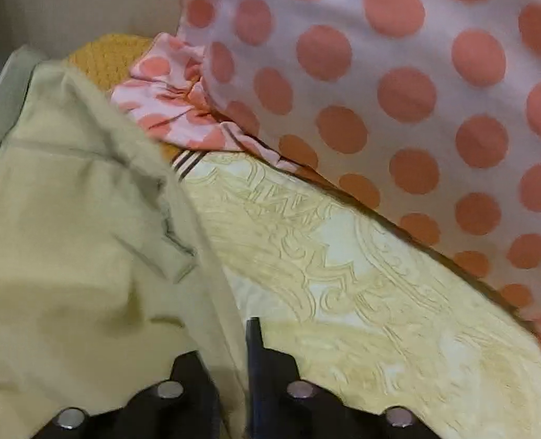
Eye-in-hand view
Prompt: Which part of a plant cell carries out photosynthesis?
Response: The chloroplast

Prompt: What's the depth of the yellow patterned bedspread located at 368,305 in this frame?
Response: 148 millimeters

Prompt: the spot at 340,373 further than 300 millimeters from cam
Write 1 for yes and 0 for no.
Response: 0

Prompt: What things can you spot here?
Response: I can see a beige cloth with seams, a pale yellow patterned cloth, a light fabric with coral polka dots, a bit of mustard-yellow material and dark gripper parts.

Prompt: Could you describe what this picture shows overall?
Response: This is a close view of several fabrics lying on what may be a bed or another covered surface. A plain beige cloth with visible seams is on the left, a pale yellow patterned cloth lies beneath, and a light fabric with coral polka dots is at the upper right. Dark gripper parts with round metallic fasteners show along the bottom edge.

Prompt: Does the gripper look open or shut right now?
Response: It's hard to tell, because only part of the gripper shows at the bottom and the beige cloth overlaps it.

